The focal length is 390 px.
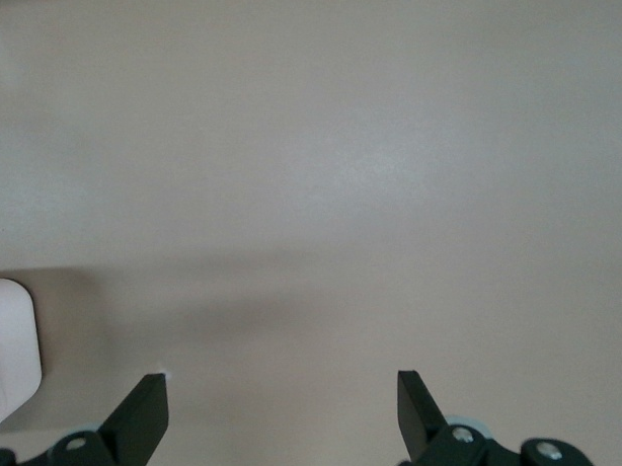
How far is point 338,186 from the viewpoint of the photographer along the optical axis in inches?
23.30

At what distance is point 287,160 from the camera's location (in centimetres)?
58.9

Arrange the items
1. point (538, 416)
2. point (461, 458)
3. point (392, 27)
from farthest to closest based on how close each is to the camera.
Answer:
point (538, 416)
point (392, 27)
point (461, 458)

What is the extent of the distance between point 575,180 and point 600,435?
0.406 metres

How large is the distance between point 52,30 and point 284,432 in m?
0.706

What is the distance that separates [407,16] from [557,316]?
0.509m

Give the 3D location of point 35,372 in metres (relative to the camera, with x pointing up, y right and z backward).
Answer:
(-0.212, -0.418, -0.585)

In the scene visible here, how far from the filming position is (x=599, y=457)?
622mm

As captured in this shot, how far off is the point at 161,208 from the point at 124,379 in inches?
11.00

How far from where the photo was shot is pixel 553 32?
57.5 centimetres

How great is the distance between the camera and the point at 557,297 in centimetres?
60.4

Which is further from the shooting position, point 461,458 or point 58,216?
point 58,216

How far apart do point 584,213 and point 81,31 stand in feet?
2.629

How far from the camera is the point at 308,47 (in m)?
0.577

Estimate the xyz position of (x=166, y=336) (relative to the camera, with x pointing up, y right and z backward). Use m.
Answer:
(-0.163, -0.226, -0.608)

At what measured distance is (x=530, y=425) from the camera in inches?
24.35

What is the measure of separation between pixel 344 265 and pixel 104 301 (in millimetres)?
377

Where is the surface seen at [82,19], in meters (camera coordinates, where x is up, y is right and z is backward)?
(0.315, -0.337, -0.574)

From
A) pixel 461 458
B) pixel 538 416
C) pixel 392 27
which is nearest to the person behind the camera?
pixel 461 458

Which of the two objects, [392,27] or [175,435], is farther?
[175,435]

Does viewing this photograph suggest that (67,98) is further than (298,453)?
No

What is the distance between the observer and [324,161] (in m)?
0.589

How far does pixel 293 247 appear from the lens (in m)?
0.599
